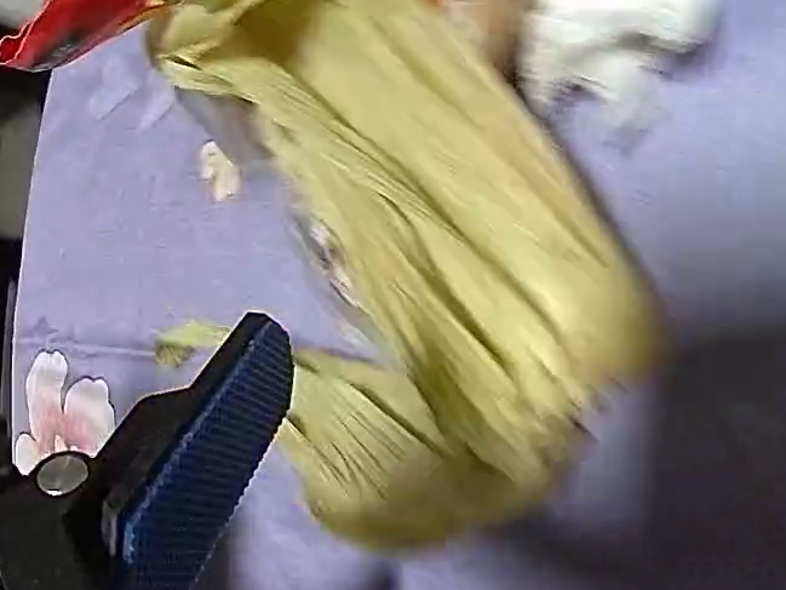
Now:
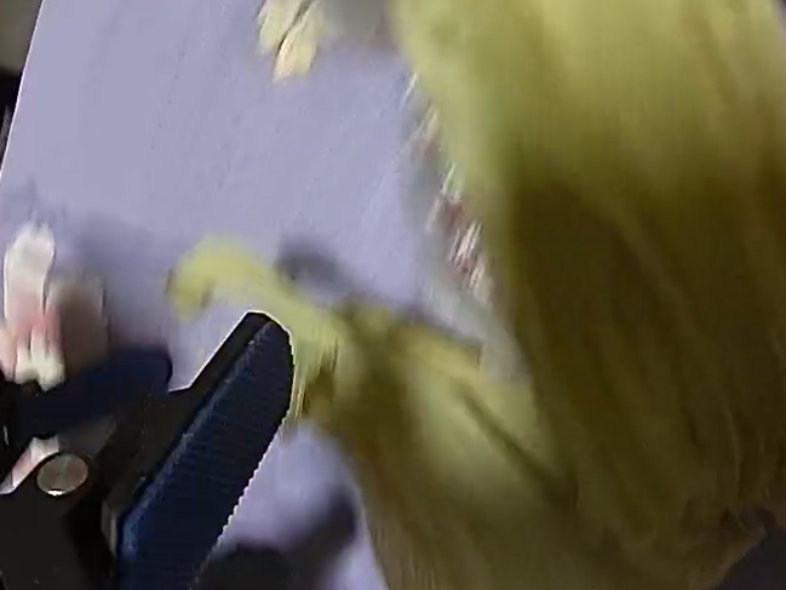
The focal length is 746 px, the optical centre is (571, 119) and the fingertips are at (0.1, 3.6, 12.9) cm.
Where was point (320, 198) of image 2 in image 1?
[258, 282]
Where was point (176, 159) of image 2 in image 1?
[153, 274]
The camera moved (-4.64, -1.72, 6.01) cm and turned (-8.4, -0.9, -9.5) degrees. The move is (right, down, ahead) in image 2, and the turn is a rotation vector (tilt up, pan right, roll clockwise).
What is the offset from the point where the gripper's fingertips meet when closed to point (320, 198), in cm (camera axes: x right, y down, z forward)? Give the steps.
Same point in image 1: (258, 282)
Lens distortion: too large to triangulate
Depth ≈ 18.8 cm
Right of the camera ≈ -6.6 cm
Down from the camera ≈ 2.1 cm
From the fingertips = (right, down, depth) − fingertips = (-6.6, 2.1, 18.8) − (0.1, 3.6, 12.9) = (-6.7, -1.5, 5.9) cm
If I closed now, would that point be between the fingertips? no
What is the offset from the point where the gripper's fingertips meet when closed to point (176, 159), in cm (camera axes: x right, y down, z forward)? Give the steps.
Same point in image 1: (153, 274)
Lens distortion: too large to triangulate
Depth ≈ 22.2 cm
Right of the camera ≈ -13.1 cm
Down from the camera ≈ 1.3 cm
From the fingertips = (right, down, depth) − fingertips = (-13.1, 1.3, 22.2) − (0.1, 3.6, 12.9) = (-13.2, -2.3, 9.3) cm
If I closed now, would that point be between the fingertips? no
